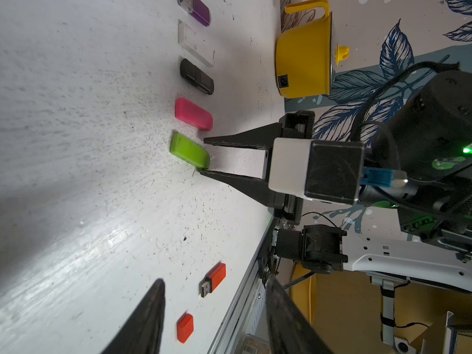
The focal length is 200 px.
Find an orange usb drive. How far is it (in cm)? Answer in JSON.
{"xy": [216, 276], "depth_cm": 24.4}
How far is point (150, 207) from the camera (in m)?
0.162
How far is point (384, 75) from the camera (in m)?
0.515
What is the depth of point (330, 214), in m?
0.704
